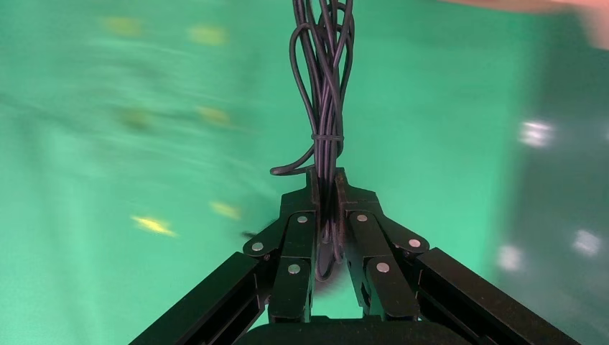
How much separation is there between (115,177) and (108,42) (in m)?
0.107

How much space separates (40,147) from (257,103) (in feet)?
0.553

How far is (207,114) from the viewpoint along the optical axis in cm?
26.6

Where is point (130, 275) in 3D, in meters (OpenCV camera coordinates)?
(-0.158, 0.089, 0.279)

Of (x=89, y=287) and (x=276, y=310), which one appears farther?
(x=89, y=287)

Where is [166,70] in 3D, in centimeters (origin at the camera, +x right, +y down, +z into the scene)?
(-11.5, -8.7, 25.6)

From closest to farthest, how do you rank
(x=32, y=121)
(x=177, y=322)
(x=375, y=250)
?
1. (x=177, y=322)
2. (x=375, y=250)
3. (x=32, y=121)

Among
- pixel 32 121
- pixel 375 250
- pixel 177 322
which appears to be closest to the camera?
pixel 177 322

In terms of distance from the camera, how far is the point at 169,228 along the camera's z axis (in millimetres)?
277

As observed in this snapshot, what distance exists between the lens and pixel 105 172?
10.19 inches

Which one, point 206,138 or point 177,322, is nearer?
point 177,322

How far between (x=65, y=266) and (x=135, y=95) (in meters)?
0.156

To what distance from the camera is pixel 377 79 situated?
10.72 inches

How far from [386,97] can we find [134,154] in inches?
8.75

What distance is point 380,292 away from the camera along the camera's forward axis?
8.0 centimetres

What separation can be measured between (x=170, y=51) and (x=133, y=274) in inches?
7.76

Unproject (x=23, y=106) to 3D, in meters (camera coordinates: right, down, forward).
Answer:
(-0.204, -0.050, 0.224)

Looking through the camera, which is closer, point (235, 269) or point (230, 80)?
point (235, 269)

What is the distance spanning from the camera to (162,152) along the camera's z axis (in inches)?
10.47

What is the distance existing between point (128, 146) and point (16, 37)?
0.099m

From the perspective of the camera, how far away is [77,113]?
240 millimetres

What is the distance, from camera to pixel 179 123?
0.265 m

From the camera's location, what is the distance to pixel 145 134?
10.28 inches
